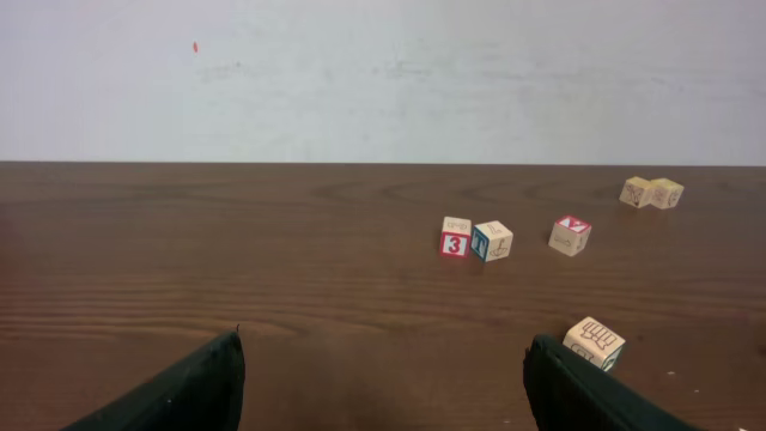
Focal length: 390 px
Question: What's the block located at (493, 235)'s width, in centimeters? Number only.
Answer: 4.1

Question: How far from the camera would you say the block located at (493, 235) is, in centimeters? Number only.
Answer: 39.6

